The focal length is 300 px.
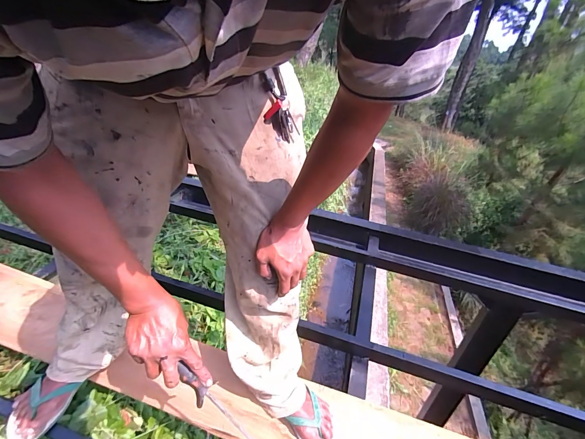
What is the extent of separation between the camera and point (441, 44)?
259 millimetres

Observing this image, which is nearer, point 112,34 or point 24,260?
point 112,34

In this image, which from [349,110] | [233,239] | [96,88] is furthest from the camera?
[233,239]

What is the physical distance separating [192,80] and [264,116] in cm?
27.9

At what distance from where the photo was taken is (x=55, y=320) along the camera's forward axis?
94.7 centimetres

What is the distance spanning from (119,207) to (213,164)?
20.3cm

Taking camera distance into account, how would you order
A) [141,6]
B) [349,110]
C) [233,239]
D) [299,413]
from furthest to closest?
[299,413]
[233,239]
[349,110]
[141,6]

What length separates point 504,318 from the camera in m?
1.575

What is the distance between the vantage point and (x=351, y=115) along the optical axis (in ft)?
1.132

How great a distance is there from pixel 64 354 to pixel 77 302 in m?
0.160

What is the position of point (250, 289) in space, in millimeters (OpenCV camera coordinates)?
(-87, 144, 617)

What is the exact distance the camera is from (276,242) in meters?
0.533

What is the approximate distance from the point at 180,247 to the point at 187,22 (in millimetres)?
1630

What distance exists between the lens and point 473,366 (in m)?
1.648

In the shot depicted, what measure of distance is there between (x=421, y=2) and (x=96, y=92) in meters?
0.464

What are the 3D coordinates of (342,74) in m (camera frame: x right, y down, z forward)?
(0.051, -0.146, 0.302)

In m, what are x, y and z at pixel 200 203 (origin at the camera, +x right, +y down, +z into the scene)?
(-0.493, -0.086, 1.605)

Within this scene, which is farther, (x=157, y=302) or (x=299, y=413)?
(x=299, y=413)

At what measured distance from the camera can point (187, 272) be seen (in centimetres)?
159.6

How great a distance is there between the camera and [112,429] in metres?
0.882

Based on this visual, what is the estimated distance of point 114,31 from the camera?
17.4 cm

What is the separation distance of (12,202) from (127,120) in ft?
0.689

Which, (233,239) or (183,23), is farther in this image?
(233,239)
